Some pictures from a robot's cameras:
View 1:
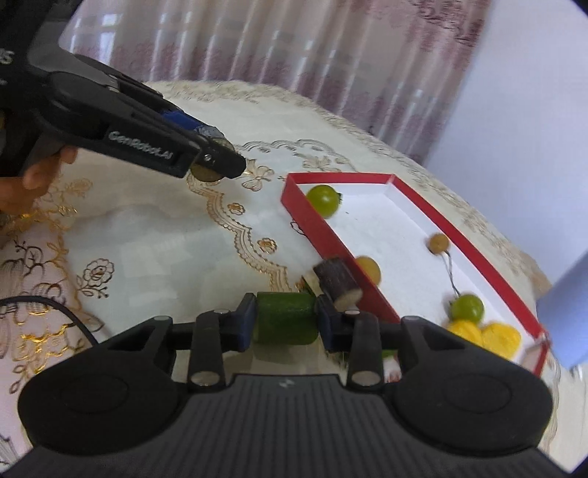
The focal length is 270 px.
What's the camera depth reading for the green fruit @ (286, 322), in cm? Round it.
13
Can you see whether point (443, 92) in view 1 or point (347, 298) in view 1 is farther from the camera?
point (443, 92) in view 1
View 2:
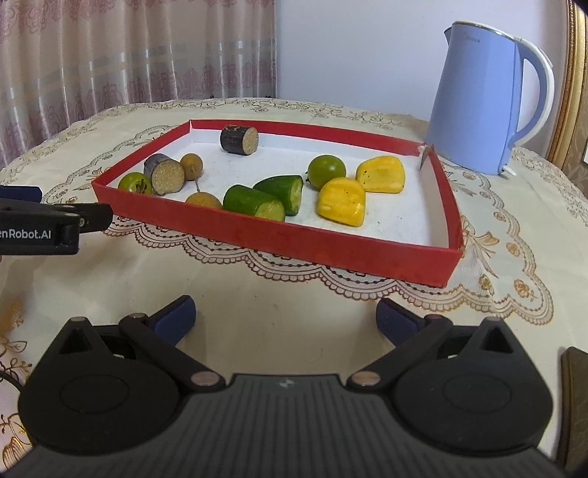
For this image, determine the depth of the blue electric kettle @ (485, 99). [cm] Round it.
28
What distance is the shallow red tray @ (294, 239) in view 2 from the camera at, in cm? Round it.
17
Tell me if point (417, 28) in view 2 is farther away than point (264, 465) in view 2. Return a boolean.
True
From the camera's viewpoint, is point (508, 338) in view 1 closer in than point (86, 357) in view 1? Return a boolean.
False
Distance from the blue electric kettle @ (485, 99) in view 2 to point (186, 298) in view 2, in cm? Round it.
43
